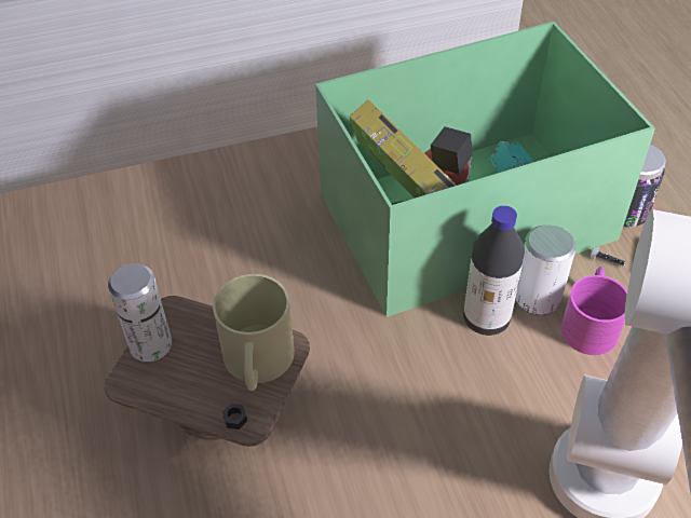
The can at (544, 269) is how far from the camera? Measure in centimetres. No need to be exact. around 118 centimetres
Is the mug at (252, 314) or is the point at (635, 205) the farther one from the camera? the point at (635, 205)
Give the depth of the nut at (232, 410) relative to the camera. Measure in centimetres. No need to be exact. around 106 centimetres
Relative to the camera, is the point at (566, 149) farther off than the point at (281, 399)? yes
